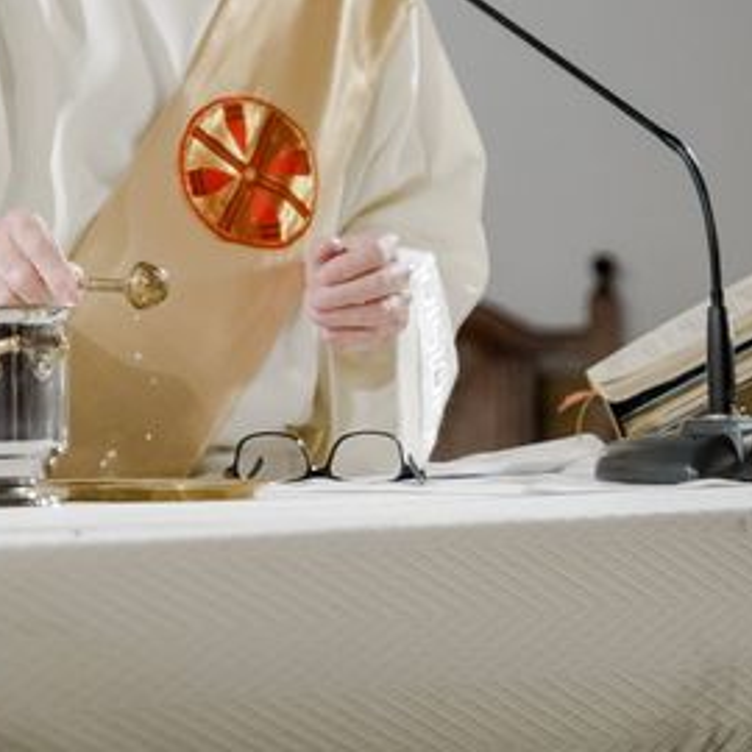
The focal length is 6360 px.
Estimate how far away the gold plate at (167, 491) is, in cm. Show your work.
Opposite edges: (53, 491), (257, 489)
True span ≈ 14.5 cm
Apparent span = √((257 − 53)² + (491 − 489)²) = 204 px
Depth = focal length × true span / apparent span = 6360 × 14.5 / 204 = 452.1 cm
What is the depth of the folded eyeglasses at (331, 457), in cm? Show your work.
Opposite edges: (225, 470), (425, 470)
True span ≈ 16.7 cm
Apparent span = 425 − 225 = 200 px
Depth = focal length × true span / apparent span = 6360 × 16.7 / 200 = 531.1 cm
